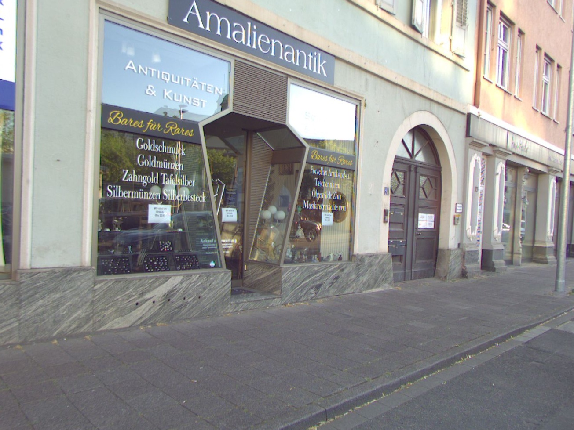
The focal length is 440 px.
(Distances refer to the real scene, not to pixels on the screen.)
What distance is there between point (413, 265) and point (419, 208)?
1.20m

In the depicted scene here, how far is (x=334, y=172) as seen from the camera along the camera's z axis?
25.2 feet

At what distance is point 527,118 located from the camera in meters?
13.7

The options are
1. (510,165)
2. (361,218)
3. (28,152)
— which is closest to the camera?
(28,152)

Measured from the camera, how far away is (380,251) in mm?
8240

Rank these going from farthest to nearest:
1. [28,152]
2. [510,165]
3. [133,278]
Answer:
[510,165] > [133,278] > [28,152]

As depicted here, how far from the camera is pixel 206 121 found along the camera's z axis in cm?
542

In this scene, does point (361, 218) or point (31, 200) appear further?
point (361, 218)

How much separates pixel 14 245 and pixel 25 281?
0.34 m

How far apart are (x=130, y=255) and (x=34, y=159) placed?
56.3 inches

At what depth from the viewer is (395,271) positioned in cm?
919

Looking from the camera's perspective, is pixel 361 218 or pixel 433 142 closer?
pixel 361 218

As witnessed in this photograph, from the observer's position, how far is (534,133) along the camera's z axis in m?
13.9

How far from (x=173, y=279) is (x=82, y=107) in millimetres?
2070

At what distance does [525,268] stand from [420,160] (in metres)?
5.53

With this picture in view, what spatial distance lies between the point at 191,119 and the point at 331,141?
11.7 feet

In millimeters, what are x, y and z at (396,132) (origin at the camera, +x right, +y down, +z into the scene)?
(2095, -1528, 8640)

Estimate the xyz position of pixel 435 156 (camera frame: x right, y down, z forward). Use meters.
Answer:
(3.46, -1.32, 10.58)

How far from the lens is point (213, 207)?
6482mm

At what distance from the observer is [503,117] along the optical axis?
1216cm

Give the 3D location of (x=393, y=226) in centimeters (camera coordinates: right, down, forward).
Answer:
(217, 23, 914)

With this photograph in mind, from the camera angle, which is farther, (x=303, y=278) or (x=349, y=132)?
(x=349, y=132)

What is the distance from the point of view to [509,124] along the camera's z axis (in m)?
12.4
